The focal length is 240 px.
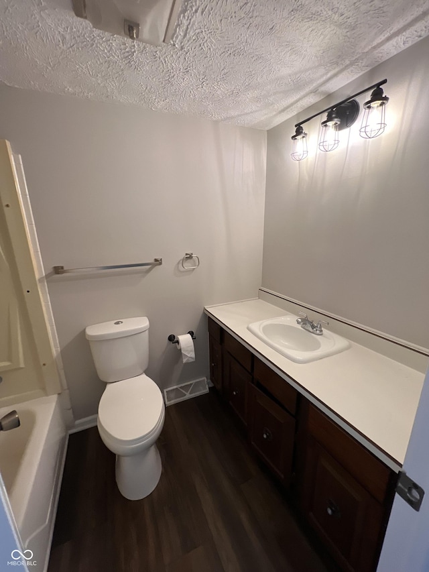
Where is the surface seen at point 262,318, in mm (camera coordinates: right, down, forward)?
(375, 251, 1854)

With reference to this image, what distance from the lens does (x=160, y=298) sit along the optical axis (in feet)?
6.20

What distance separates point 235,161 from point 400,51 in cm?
105

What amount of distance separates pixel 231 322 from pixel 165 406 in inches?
39.4

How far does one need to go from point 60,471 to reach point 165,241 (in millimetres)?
1661

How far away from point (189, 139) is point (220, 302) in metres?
1.30

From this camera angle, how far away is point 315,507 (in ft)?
3.65

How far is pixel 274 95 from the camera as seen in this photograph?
1443 mm

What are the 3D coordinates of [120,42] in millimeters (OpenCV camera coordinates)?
(-403, -1041, 1016)

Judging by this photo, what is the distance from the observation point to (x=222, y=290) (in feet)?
6.93

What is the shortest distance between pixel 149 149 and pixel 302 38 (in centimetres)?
103

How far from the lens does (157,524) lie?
4.14 feet

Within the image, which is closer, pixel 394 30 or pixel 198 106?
pixel 394 30

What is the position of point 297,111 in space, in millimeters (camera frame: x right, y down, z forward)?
(575, -1200, 1634)

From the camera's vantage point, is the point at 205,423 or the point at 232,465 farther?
the point at 205,423

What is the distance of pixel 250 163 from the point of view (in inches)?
76.4

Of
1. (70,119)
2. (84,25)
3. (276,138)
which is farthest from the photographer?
(276,138)

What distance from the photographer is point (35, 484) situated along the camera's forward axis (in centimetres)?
108

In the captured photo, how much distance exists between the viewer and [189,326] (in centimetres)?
206

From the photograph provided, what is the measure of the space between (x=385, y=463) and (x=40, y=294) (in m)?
1.89

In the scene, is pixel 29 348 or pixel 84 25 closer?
pixel 84 25

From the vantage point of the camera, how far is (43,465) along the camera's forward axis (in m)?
1.21

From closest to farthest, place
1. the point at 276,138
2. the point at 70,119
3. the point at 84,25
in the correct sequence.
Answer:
1. the point at 84,25
2. the point at 70,119
3. the point at 276,138
